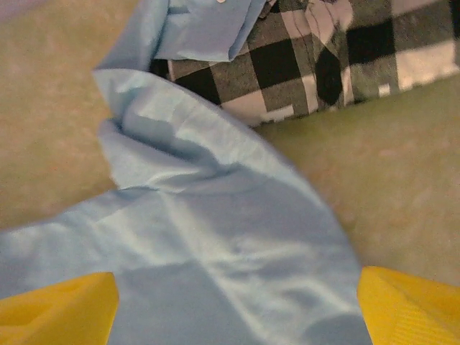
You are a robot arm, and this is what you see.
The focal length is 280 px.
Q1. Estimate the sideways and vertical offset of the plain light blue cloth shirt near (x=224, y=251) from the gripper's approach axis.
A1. 0.9 cm to the left; 11.1 cm down.

